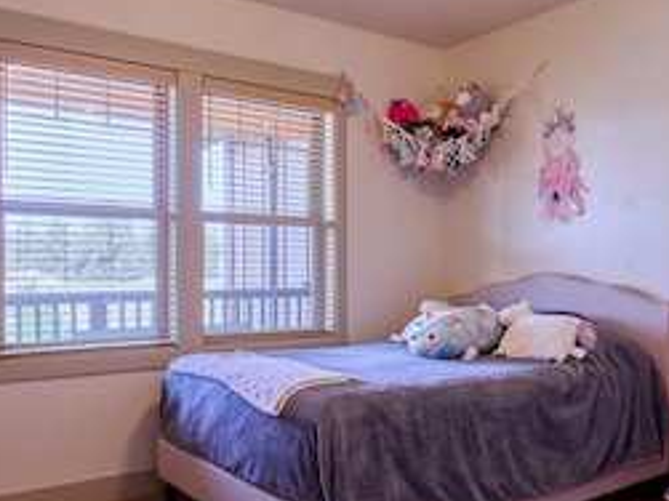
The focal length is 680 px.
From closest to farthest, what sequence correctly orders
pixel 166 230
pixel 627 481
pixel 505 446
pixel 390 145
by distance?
pixel 505 446, pixel 627 481, pixel 166 230, pixel 390 145

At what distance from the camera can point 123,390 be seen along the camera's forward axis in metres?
3.36

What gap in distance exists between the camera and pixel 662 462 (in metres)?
3.13

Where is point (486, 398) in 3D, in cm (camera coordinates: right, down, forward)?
(58, 57, 254)

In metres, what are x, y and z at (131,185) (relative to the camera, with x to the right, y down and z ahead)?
(-1.01, -0.32, 3.49)

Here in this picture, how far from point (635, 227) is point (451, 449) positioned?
1.72m

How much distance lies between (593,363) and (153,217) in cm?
225

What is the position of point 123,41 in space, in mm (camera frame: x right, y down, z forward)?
(-1011, -1004, 3406)

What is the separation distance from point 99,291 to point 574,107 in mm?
2693

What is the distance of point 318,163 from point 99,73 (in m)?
1.33

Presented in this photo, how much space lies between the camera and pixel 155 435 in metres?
3.42

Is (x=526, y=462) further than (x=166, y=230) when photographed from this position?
No

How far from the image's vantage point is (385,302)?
433cm

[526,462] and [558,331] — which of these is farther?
[558,331]

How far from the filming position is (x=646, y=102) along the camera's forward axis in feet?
11.1

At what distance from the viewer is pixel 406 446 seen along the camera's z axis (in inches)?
90.6

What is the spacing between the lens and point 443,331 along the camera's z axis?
3274 millimetres

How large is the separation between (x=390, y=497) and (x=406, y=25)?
297cm

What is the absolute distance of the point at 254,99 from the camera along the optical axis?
12.7 ft

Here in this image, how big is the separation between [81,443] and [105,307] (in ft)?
2.16

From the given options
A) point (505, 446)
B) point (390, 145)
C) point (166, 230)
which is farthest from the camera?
point (390, 145)

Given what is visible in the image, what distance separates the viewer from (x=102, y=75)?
3388 mm

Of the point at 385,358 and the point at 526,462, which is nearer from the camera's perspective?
the point at 526,462
